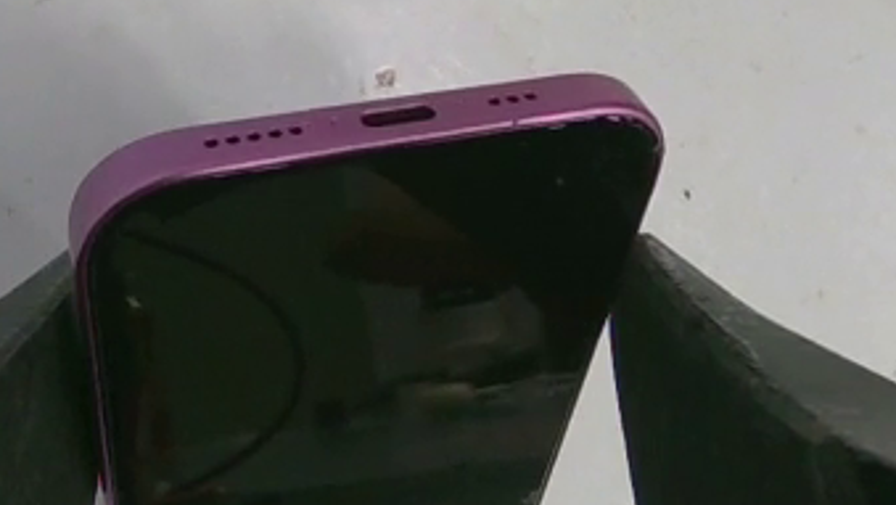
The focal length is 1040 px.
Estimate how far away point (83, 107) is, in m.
0.186
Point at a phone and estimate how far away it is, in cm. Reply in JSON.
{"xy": [347, 305], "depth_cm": 12.4}
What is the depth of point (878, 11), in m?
0.257
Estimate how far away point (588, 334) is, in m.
0.139
